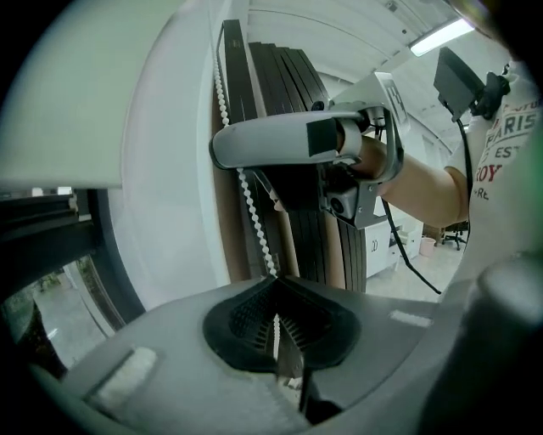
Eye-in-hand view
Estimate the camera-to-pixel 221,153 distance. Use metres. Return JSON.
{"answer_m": 0.092}
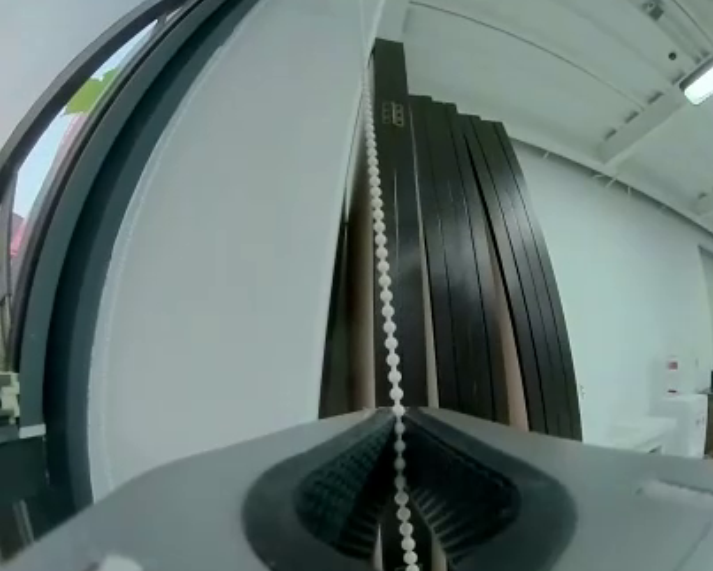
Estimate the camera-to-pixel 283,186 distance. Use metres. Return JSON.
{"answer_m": 0.278}
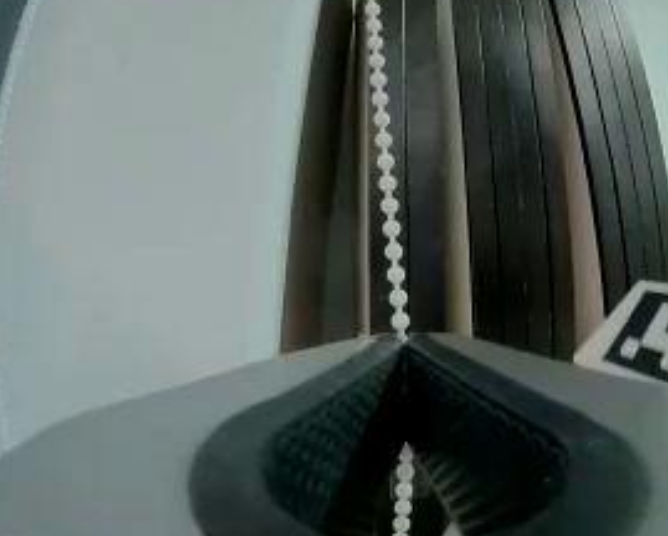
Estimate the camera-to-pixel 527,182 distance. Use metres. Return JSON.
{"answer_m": 0.389}
